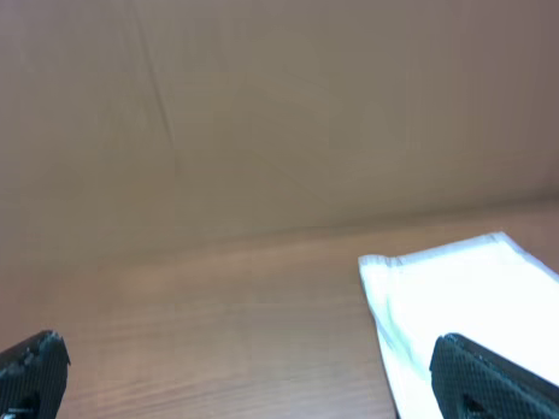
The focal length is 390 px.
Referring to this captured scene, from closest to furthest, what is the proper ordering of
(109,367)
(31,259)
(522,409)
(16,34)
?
(522,409) < (16,34) < (109,367) < (31,259)

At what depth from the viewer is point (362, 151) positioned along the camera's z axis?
61.9cm

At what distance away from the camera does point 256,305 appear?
2.007 ft

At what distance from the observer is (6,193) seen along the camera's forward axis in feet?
1.959

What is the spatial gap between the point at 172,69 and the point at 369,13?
0.836 ft

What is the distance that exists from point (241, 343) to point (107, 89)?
0.399 metres

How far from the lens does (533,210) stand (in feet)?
2.336

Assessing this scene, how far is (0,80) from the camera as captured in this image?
481 millimetres

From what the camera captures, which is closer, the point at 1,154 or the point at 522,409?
the point at 522,409

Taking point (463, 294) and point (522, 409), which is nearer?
point (522, 409)

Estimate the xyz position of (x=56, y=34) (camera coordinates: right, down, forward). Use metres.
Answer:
(-0.273, -0.215, 0.454)

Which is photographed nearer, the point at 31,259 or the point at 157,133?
the point at 157,133

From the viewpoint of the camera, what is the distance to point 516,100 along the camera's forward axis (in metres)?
0.595

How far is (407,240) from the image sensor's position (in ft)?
2.252

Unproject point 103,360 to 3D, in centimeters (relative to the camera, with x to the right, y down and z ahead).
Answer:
(-26.2, 22.4, 55.7)

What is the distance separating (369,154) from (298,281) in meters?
0.231

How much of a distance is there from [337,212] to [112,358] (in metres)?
0.432

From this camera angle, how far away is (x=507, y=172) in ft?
2.237

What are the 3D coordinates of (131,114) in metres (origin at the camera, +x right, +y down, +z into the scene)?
(-0.208, -0.133, 0.534)

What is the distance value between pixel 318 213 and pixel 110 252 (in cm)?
39.0

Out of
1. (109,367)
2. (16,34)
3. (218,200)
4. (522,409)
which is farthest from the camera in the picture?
(218,200)

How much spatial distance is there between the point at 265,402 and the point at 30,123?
0.497 m

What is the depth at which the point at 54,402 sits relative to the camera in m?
0.086
